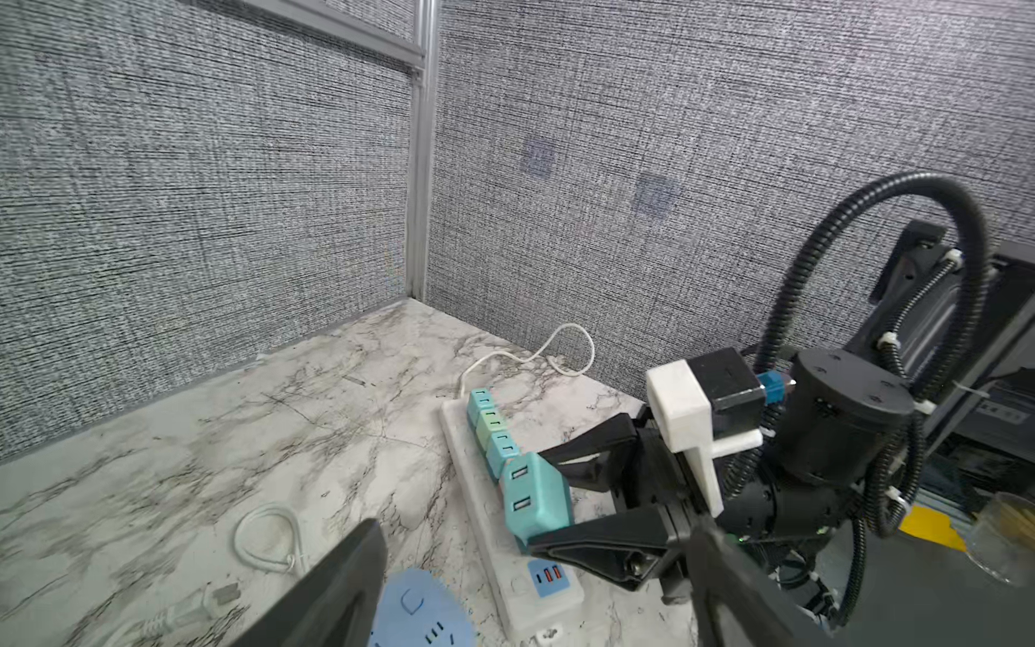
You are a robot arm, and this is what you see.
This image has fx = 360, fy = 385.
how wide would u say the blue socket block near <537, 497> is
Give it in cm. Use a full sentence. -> To grasp the blue socket block near <537, 497>, the gripper must open about 4.2 cm.
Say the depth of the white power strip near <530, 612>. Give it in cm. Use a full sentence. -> The white power strip near <530, 612> lies at roughly 33.0 cm from the camera.
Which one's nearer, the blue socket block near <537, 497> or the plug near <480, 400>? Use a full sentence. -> Between the blue socket block near <537, 497> and the plug near <480, 400>, the one more in the foreground is the blue socket block.
